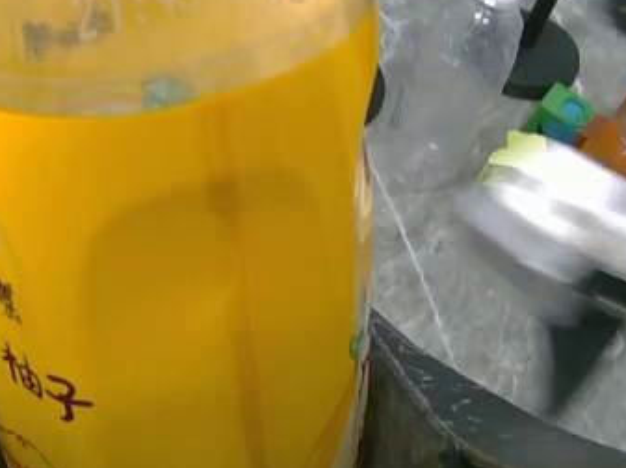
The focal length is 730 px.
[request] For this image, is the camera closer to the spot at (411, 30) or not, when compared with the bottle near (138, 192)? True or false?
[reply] False
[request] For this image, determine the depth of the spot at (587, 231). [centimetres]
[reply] Approximately 22 centimetres.
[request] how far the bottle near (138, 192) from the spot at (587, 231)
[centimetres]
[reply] My estimate is 18 centimetres.
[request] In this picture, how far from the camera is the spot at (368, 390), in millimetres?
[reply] Its depth is about 107 millimetres.
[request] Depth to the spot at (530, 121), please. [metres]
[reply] 0.65 metres from the camera.
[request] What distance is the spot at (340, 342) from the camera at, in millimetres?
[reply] 85 millimetres or so.
